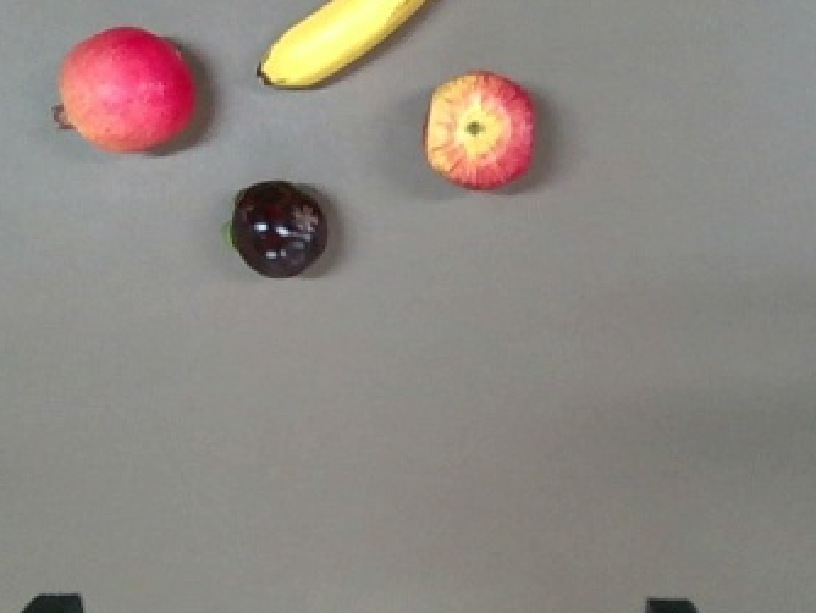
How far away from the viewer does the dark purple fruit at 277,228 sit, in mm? Somewhere near 570 mm.
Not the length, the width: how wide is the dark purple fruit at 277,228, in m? Roughly 0.061 m.
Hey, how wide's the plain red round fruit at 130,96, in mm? Just about 78 mm.
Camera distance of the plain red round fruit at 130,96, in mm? Depth: 558 mm.
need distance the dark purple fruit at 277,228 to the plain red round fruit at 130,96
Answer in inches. It comes to 4.6 in.
